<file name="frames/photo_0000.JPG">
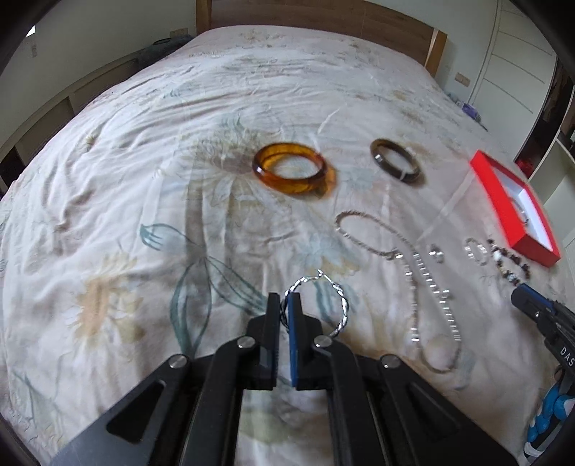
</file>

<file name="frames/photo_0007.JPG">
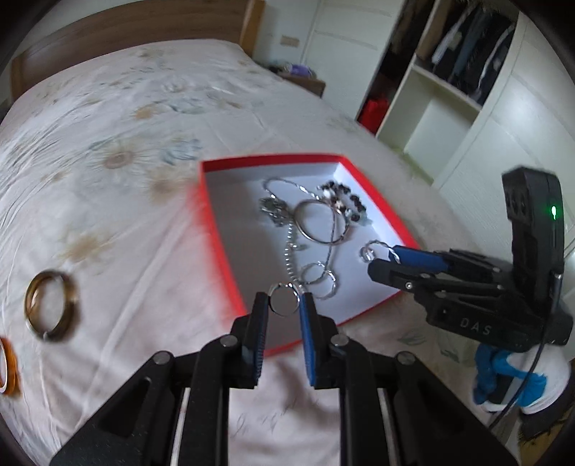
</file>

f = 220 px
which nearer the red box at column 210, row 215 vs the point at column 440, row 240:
the red box at column 210, row 215
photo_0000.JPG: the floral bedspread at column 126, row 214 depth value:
16.0 cm
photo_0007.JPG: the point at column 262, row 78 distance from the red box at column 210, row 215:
79.1 cm
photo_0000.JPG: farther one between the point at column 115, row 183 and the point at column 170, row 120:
the point at column 170, row 120
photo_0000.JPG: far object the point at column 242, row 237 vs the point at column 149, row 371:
the point at column 242, row 237
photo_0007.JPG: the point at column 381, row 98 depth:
124.6 cm
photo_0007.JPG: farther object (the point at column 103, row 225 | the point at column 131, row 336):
the point at column 103, row 225
